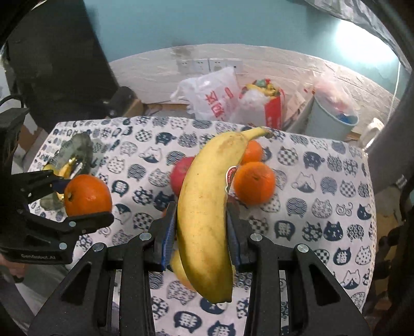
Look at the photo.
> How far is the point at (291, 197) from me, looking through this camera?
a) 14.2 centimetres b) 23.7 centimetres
b) 23.7 centimetres
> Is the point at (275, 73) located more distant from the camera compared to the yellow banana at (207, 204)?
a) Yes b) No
a) Yes
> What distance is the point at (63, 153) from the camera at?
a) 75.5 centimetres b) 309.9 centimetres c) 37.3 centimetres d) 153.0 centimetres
c) 37.3 centimetres
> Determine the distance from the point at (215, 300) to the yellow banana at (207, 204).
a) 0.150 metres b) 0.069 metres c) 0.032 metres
b) 0.069 metres
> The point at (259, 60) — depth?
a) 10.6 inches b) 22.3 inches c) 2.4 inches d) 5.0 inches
b) 22.3 inches
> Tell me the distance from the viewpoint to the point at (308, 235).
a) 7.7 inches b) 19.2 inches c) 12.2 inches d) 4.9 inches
a) 7.7 inches
